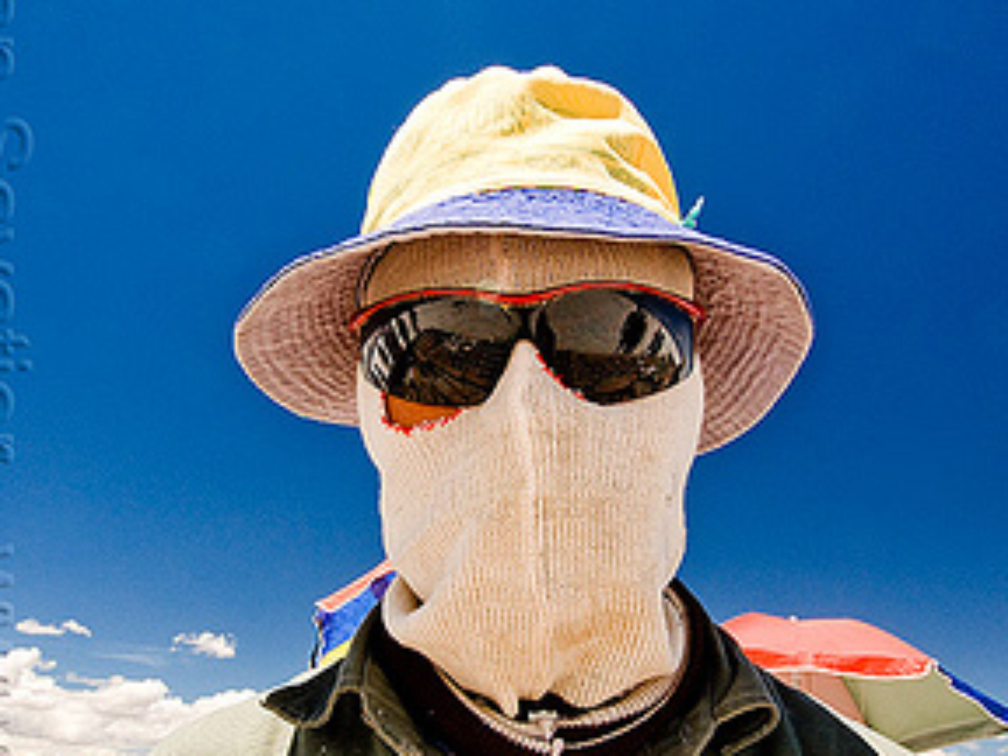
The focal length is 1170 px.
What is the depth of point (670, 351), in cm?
54.0
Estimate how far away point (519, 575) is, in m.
0.500
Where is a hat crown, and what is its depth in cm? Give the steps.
Position in the image: (519, 145)
Edge pixels: (383, 155), (656, 138)
Size in the image = sqrt((656 - 383)**2 + (155 - 138)**2) = 274 px
Actual size ~ 13.5 cm
Depth = focal length * actual size / size in the image = 1170 * 13.5 / 274 = 57.6 cm
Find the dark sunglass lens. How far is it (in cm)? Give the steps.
Position in the image: (439, 351)
Edge pixels: (362, 362), (512, 341)
Size in the image = sqrt((512 - 362)**2 + (362 - 341)**2) = 151 px
Actual size ~ 6.8 cm
Depth = focal length * actual size / size in the image = 1170 * 6.8 / 151 = 52.7 cm
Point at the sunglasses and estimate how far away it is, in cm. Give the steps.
Position in the image: (547, 320)
Edge pixels: (362, 348), (694, 337)
Size in the image = sqrt((694 - 362)**2 + (348 - 337)**2) = 332 px
Actual size ~ 14.9 cm
Depth = focal length * actual size / size in the image = 1170 * 14.9 / 332 = 52.5 cm
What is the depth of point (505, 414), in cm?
50.4
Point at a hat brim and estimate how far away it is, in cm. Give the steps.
Position in the image: (726, 295)
Edge pixels: (243, 316), (803, 302)
Size in the image = sqrt((803 - 243)**2 + (316 - 302)**2) = 560 px
Actual size ~ 30.3 cm
Depth = focal length * actual size / size in the image = 1170 * 30.3 / 560 = 63.3 cm
